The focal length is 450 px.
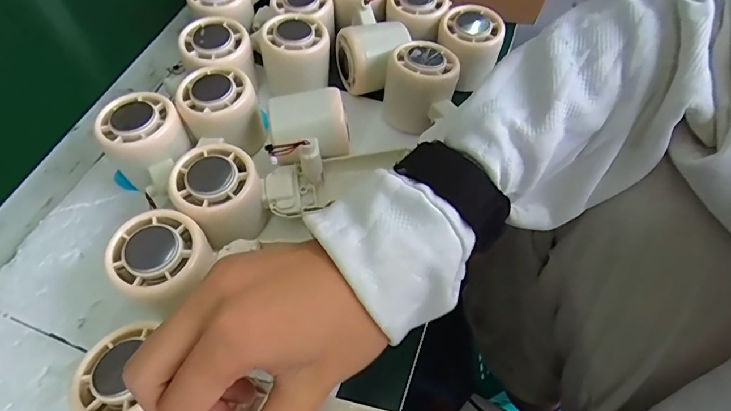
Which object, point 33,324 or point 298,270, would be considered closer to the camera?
point 298,270

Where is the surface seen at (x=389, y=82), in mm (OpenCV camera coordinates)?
(19, -96, 347)

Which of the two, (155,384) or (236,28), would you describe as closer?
(155,384)

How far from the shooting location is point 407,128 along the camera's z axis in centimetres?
36.4

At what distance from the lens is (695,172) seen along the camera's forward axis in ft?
0.68

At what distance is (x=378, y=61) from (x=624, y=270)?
23.4 cm

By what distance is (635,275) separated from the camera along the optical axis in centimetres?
24.8

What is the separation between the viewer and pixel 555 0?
30.66 inches

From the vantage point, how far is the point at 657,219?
0.748ft

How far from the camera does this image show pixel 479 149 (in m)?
0.21

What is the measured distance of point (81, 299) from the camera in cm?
30.7

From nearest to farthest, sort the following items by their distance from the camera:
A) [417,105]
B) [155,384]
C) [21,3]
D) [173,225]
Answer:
1. [155,384]
2. [173,225]
3. [417,105]
4. [21,3]

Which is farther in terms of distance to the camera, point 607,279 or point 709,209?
point 607,279

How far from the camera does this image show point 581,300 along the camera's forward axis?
0.28 metres

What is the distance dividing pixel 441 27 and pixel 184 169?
0.24m

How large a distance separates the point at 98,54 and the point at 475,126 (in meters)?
0.82

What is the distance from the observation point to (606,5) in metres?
0.22

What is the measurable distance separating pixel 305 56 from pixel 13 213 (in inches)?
10.11

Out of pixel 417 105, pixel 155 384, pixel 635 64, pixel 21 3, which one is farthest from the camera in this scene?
pixel 21 3

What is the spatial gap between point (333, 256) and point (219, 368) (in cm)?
6.4

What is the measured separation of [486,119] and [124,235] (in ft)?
0.71

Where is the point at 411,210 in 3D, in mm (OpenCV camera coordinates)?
(21, 3, 205)

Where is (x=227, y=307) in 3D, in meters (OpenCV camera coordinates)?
(-0.054, 0.040, 0.177)
